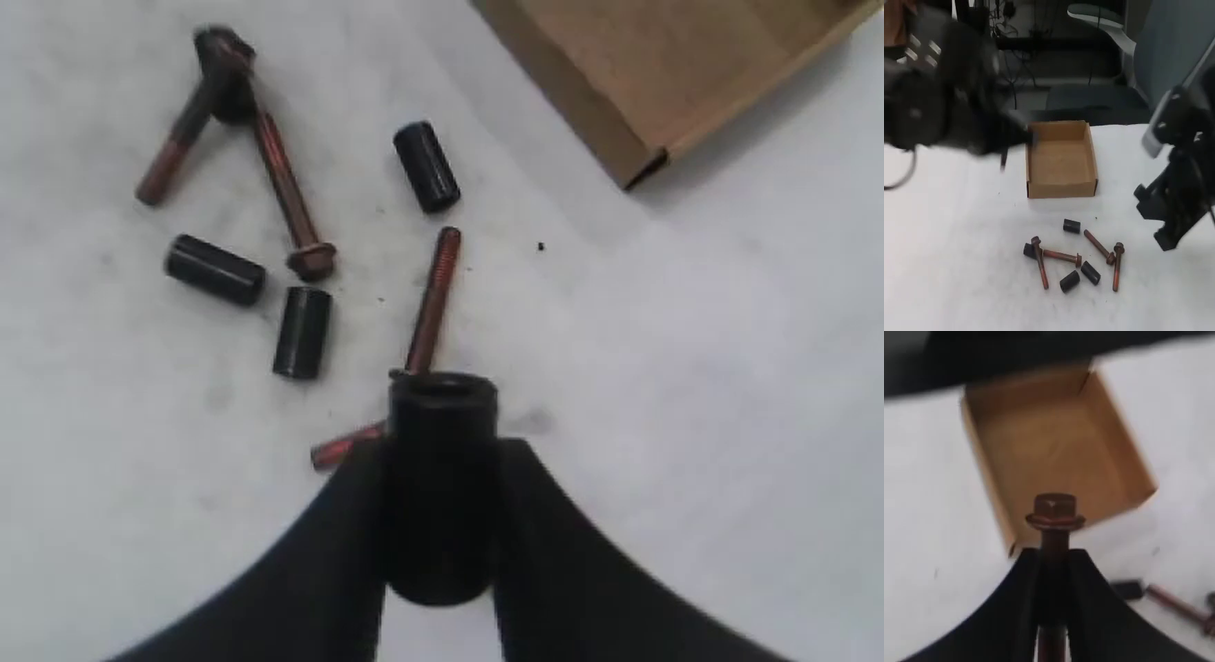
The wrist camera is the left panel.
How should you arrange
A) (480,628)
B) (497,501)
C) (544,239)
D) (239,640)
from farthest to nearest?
(544,239)
(480,628)
(497,501)
(239,640)

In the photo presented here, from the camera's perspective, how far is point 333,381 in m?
0.28

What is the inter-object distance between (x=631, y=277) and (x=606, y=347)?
3.4 centimetres

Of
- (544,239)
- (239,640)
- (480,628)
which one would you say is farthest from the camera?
(544,239)

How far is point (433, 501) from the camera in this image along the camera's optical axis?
0.10 metres

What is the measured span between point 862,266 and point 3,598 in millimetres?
380

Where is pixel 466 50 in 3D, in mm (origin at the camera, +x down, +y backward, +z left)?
(-115, -311, -10)

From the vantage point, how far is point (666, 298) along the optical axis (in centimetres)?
30.1

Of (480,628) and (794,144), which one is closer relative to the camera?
(480,628)

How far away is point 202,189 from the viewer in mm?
286

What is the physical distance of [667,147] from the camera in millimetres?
269

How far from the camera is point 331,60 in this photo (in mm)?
302

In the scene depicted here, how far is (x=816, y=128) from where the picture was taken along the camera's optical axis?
32.5 centimetres

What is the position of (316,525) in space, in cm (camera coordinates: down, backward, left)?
(2.8, -8.6, 1.6)

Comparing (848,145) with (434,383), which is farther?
(848,145)

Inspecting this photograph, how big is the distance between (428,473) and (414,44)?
24.9 centimetres

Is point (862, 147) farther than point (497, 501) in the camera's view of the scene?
Yes

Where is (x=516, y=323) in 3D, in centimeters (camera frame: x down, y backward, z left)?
(0.9, -29.1, -3.1)

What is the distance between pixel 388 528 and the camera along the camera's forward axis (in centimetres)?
10.7

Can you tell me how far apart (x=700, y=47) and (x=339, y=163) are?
7.09 inches

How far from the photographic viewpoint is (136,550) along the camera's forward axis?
25.7cm

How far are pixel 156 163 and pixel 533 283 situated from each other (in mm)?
164

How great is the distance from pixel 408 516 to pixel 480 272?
19.5 cm
